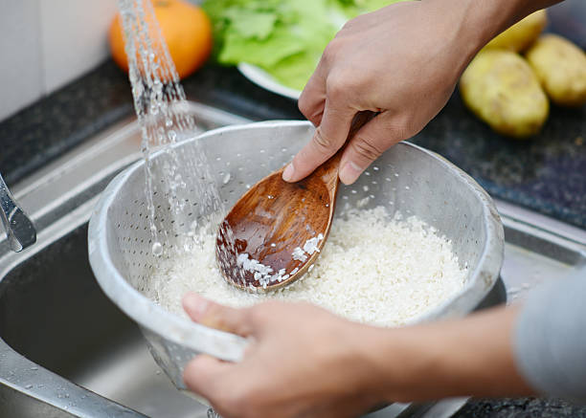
distance from camera to the surface at 152,188 = 647 millimeters
sensor-to-potato located at 505,93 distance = 817 millimeters
far object the surface at 507,16 vs the white plate = the white plate
